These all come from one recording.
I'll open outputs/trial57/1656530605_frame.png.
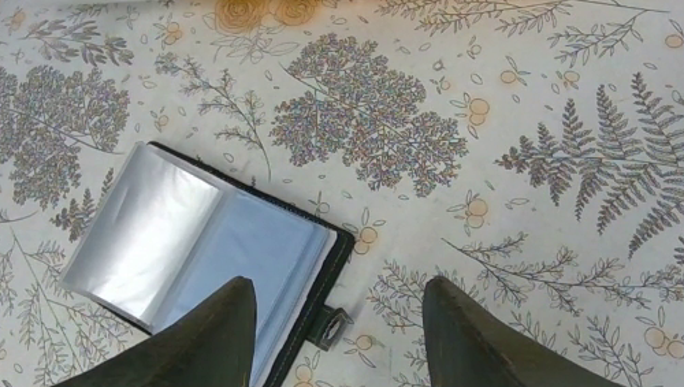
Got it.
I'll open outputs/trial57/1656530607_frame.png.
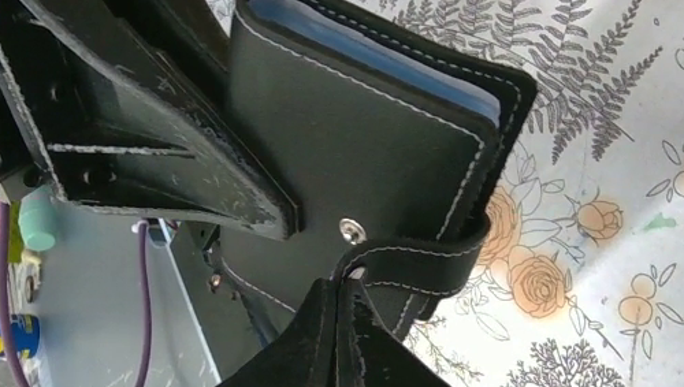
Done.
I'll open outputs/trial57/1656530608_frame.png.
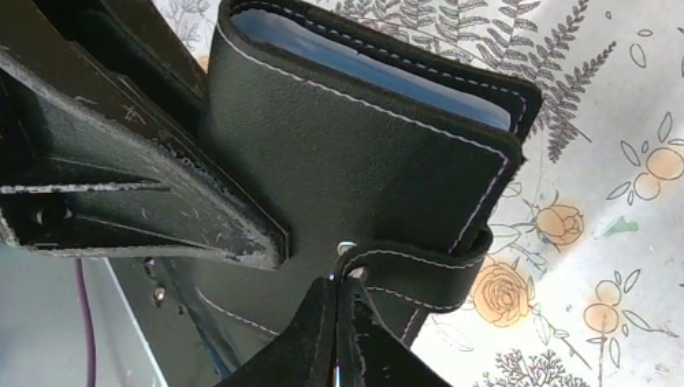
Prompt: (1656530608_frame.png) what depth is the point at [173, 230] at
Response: Depth: 16.8cm.

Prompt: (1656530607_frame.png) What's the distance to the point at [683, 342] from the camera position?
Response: Around 21.5cm.

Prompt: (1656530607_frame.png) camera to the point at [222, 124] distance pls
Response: I'd estimate 16.8cm.

